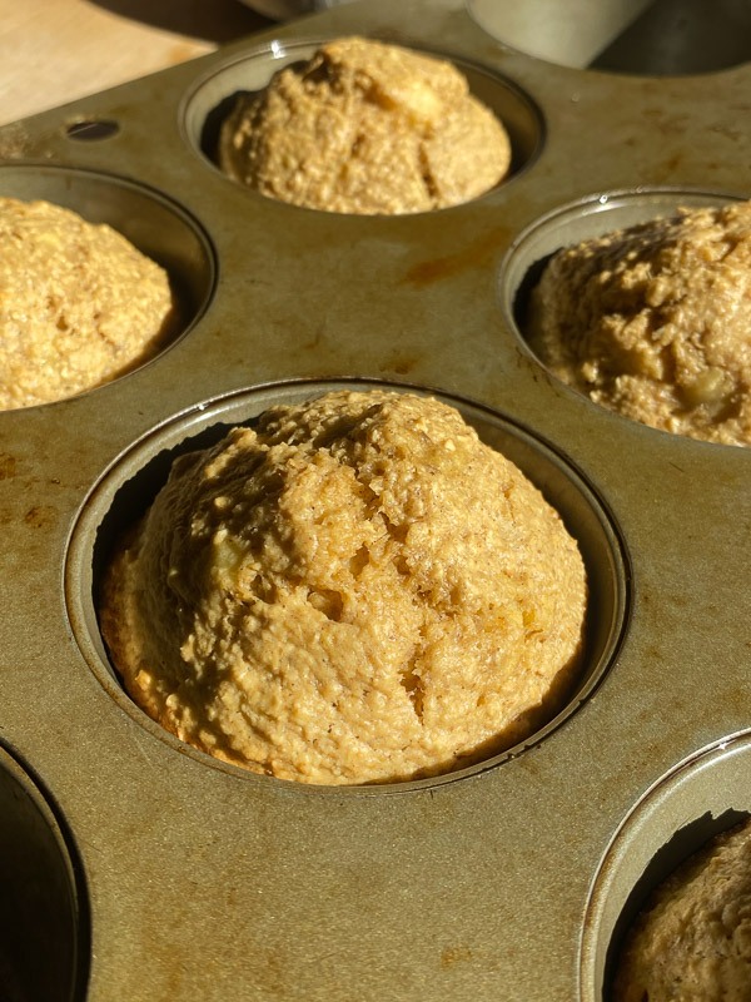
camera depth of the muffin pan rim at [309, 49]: 29.1 cm.
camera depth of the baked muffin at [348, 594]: 18.3 cm.
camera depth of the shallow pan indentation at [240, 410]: 21.8 cm.
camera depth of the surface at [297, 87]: 25.8 cm.
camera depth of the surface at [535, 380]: 22.0 cm.
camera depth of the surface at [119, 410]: 21.3 cm.
